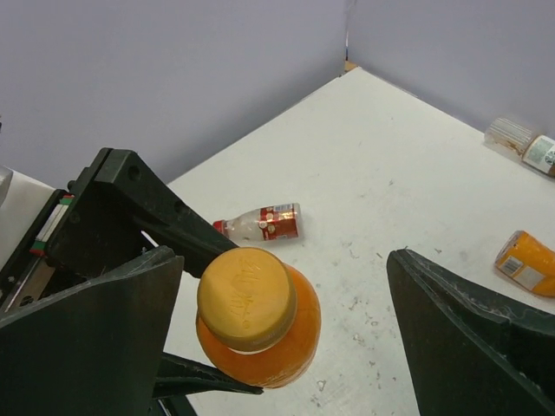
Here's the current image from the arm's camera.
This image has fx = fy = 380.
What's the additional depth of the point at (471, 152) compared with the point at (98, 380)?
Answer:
24.0 inches
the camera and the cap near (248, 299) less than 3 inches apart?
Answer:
Nope
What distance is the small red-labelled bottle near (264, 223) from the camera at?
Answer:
23.7 inches
